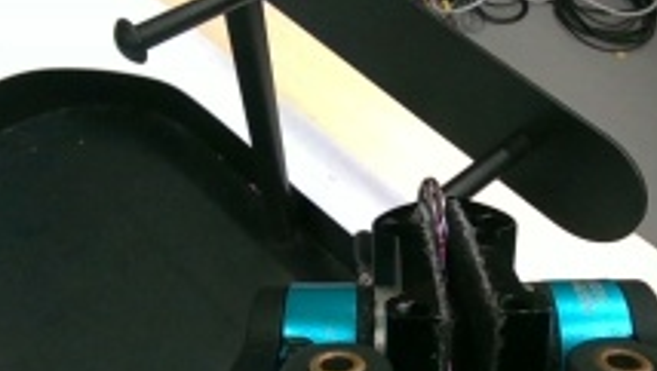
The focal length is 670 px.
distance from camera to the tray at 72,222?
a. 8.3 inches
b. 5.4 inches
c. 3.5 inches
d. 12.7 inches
d
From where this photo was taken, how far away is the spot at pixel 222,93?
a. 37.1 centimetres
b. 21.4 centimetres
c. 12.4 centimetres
a
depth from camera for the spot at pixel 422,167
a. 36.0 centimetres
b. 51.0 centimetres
a
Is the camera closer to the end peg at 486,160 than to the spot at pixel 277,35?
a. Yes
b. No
a
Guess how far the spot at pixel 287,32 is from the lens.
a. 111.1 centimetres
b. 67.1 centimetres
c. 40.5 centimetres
c
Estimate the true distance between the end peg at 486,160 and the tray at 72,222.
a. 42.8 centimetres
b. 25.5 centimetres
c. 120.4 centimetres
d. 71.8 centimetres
b
